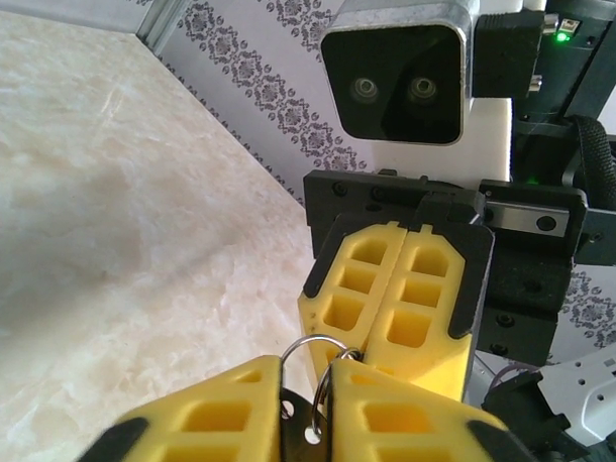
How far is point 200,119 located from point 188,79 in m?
0.183

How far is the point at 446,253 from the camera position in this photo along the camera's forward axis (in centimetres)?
12.0

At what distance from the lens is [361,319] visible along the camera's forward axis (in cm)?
11.3

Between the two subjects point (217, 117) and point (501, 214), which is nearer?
point (501, 214)

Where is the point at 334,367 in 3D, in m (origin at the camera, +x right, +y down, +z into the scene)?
(0.006, 0.029, 0.084)

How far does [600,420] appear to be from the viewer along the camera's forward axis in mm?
361

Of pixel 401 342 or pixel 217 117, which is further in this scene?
pixel 217 117

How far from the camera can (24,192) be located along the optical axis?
32.0 cm

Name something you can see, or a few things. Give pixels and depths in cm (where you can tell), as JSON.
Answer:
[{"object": "dark flat plate", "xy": [296, 422], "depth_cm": 9.6}, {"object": "thin silver ring", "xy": [313, 343]}]

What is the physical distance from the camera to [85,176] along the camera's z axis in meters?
0.377

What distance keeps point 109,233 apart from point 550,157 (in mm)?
339

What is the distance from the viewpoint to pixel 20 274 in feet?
0.899

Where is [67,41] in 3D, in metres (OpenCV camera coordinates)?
(-0.312, -0.245, 0.507)

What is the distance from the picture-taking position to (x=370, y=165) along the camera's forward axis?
0.700 metres

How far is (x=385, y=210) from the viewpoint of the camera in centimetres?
14.6

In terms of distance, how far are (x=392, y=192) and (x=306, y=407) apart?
8.5cm

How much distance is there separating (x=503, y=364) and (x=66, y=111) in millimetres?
794

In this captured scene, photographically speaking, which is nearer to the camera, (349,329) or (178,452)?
(178,452)
